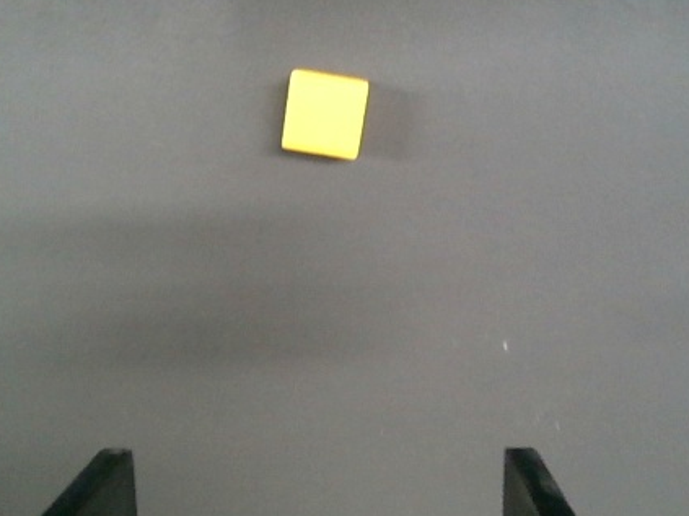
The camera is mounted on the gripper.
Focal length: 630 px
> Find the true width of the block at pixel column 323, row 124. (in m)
0.052m.
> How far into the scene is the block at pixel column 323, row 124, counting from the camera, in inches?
16.2in.
